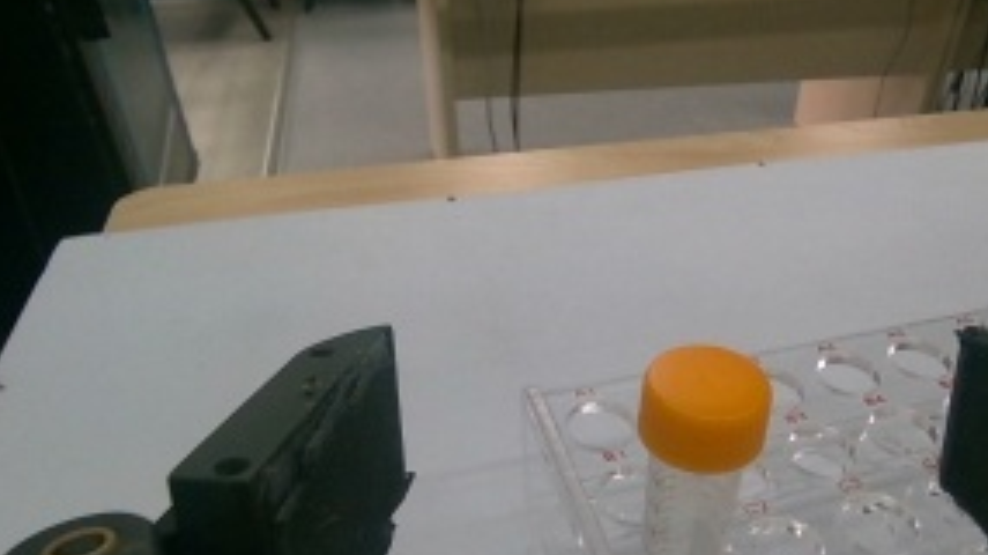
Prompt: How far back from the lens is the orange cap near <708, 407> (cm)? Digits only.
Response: 11.6

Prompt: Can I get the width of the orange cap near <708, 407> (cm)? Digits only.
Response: 2.0

